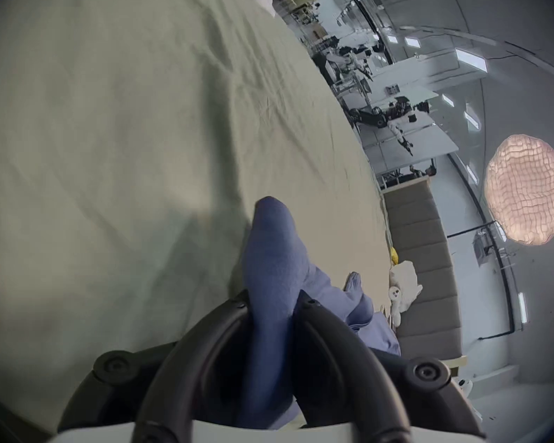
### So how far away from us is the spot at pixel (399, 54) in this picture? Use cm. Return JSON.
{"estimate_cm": 401.9}

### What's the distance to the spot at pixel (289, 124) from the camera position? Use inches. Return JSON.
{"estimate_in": 12.3}

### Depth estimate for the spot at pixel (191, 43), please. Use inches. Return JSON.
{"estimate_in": 6.1}

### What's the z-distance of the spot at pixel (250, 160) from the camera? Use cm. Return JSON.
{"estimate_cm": 20.4}

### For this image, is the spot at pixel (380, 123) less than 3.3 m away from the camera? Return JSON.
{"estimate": true}

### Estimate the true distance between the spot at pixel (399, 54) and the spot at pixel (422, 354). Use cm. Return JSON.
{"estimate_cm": 765.5}

